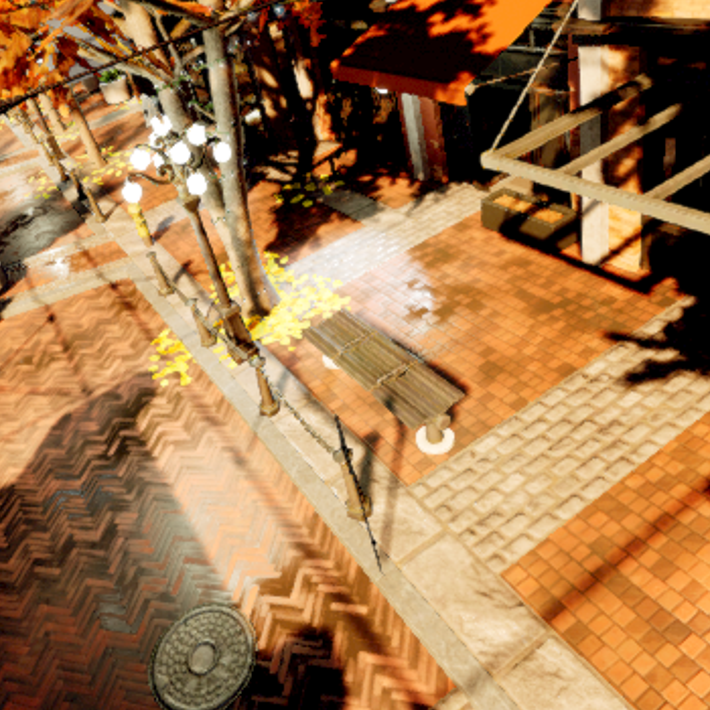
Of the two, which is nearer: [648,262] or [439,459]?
[439,459]

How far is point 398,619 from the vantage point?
20.9 feet

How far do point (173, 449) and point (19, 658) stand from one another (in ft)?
9.19

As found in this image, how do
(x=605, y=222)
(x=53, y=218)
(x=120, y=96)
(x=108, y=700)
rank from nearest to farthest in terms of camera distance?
(x=108, y=700)
(x=605, y=222)
(x=53, y=218)
(x=120, y=96)

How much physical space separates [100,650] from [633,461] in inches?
220

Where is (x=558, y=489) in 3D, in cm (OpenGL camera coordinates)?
(196, -127, -694)

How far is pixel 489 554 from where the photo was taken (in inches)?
257

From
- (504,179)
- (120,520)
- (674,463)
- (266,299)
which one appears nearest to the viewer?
(674,463)

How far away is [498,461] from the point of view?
7315 mm

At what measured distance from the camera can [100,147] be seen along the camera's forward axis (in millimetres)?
18999

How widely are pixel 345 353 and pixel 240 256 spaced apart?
2.51 m

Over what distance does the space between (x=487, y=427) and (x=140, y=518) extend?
164 inches

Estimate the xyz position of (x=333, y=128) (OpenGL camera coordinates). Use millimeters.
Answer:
(-524, 5460, -15061)

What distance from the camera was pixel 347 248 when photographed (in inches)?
443

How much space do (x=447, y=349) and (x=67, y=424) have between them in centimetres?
551

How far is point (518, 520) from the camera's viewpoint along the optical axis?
6.76 metres

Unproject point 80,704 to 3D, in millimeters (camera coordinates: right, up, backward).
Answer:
(-2571, -3197, -6191)

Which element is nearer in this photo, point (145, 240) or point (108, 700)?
point (108, 700)

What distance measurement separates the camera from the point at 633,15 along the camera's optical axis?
23.7 feet

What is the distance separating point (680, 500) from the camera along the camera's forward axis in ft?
22.0

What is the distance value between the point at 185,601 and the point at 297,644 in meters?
1.29

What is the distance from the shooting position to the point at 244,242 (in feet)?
30.7

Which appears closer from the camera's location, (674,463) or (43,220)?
(674,463)
